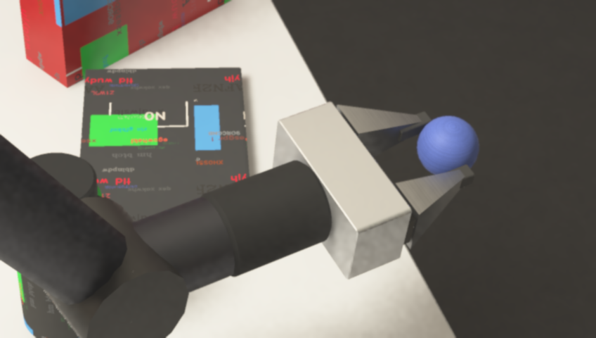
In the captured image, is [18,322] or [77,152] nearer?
[18,322]

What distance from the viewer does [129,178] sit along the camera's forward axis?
106.1 centimetres

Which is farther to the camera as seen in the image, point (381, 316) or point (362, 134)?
point (381, 316)

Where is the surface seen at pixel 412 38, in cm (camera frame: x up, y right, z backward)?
(26.6, 23.5, -271.2)

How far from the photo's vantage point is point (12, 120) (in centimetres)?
113.1

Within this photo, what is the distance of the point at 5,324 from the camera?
3.148ft

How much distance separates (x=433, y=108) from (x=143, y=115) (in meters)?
1.476

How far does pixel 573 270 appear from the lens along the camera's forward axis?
7.324ft

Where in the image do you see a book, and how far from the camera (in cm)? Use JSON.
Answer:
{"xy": [164, 134], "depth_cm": 110.3}

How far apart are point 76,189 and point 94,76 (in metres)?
0.305

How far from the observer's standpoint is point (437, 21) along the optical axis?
276.0 cm

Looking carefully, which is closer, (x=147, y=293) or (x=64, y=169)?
(x=147, y=293)

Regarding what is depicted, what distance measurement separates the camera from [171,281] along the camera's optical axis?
0.749 metres

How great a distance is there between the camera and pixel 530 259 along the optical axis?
224.7cm

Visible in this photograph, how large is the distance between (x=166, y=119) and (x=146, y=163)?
5.7 cm

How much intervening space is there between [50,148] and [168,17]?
7.39 inches

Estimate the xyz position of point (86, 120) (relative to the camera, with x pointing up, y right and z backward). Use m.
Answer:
(0.040, -0.177, -1.112)

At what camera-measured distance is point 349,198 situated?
794 millimetres
